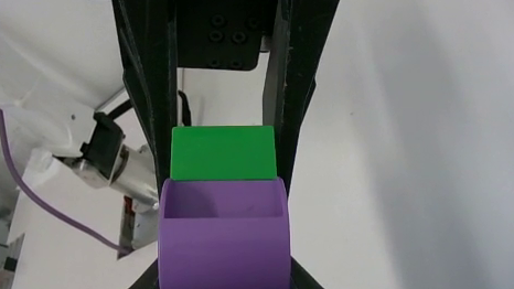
Q1. Locate the green brick and estimate the distance from the camera (mm). It may not be in the frame, in which case answer 'N/A'.
A1. (x=223, y=152), 132 millimetres

Q2. What's the distance to the purple brick from the camera position? It may not be in the frame, in which case answer 'N/A'.
A2. ~105 millimetres

